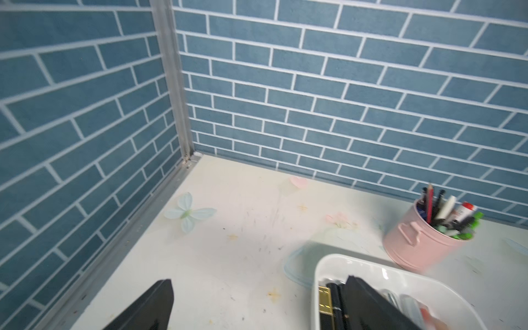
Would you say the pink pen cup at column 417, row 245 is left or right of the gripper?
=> right
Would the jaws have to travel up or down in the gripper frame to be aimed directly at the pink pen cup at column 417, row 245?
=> down
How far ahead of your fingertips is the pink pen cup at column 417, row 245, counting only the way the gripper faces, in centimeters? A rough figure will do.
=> 19 centimeters
